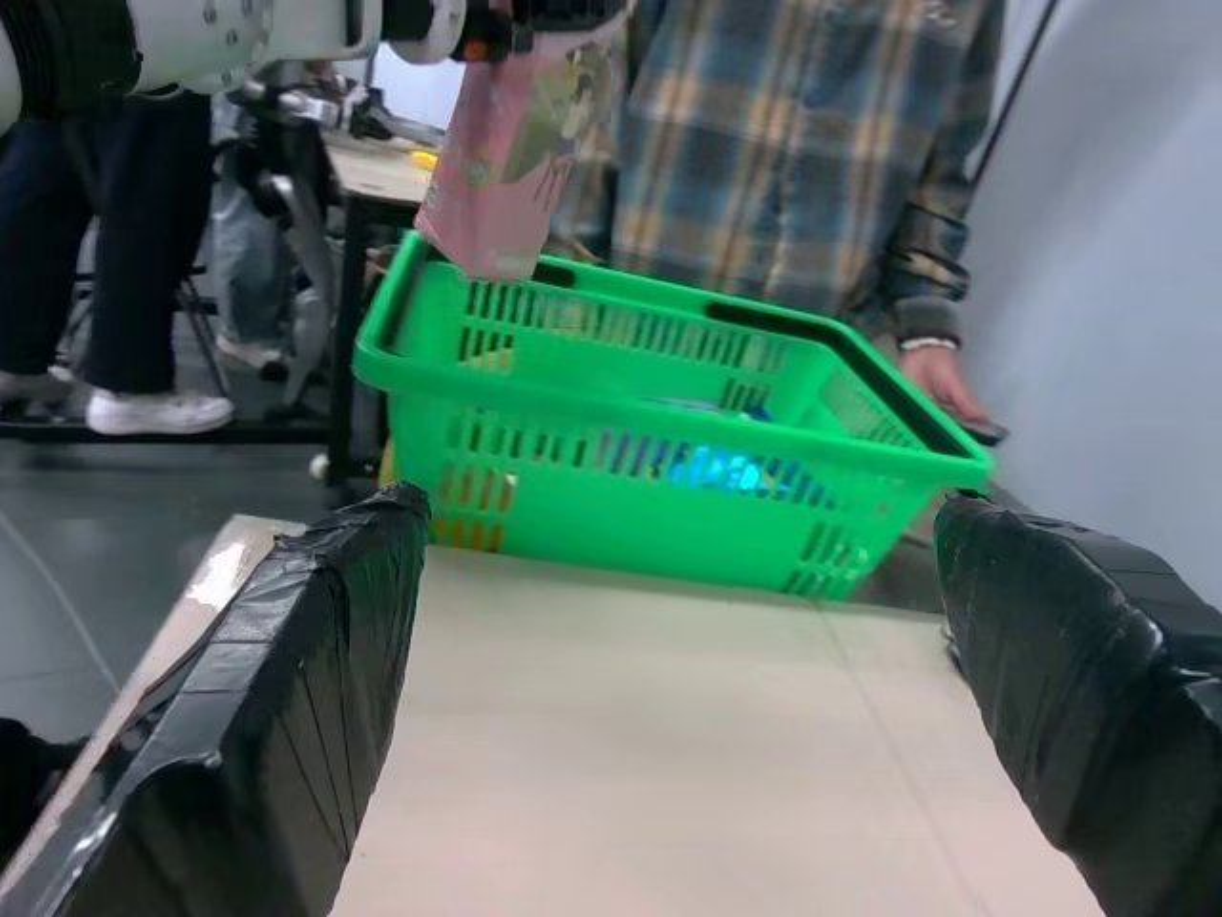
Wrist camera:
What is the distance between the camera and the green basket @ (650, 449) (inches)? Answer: ~18.9 in
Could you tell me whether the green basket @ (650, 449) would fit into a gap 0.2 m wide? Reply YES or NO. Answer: NO
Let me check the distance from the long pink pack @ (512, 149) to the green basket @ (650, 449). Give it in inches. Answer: ~7.8 in
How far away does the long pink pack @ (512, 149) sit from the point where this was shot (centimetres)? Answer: ~43.6 cm
